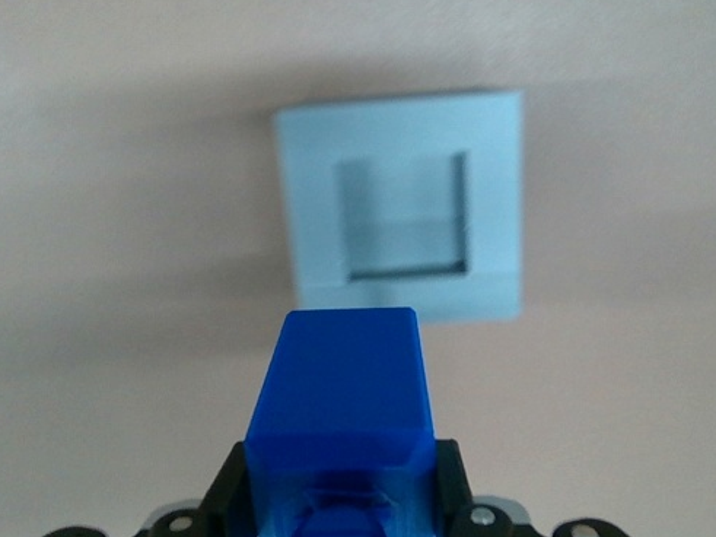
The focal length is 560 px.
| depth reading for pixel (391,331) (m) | 0.177 |
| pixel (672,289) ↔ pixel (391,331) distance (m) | 0.207 |
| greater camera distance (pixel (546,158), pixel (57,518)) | pixel (57,518) |
